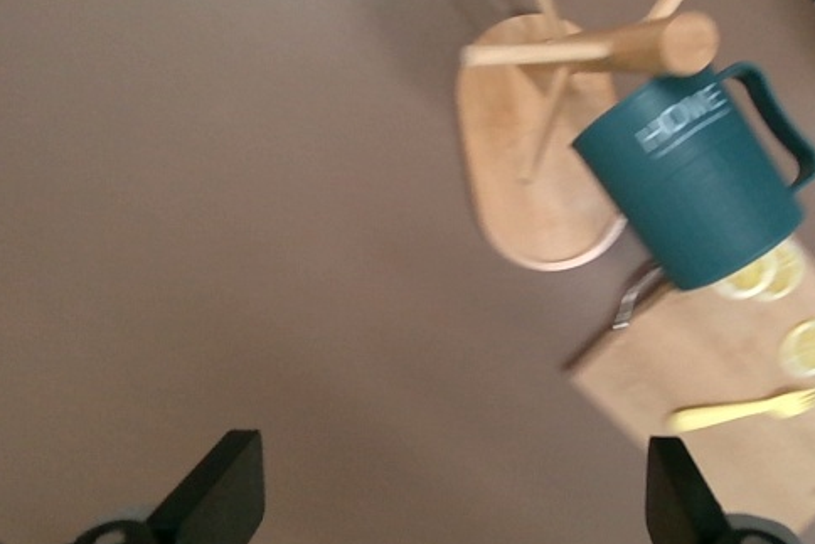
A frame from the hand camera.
Expressed in the hand's own frame, the displacement to the cup at (694, 179) is 92 millimeters right, 72 millimeters up and 112 millimeters forward.
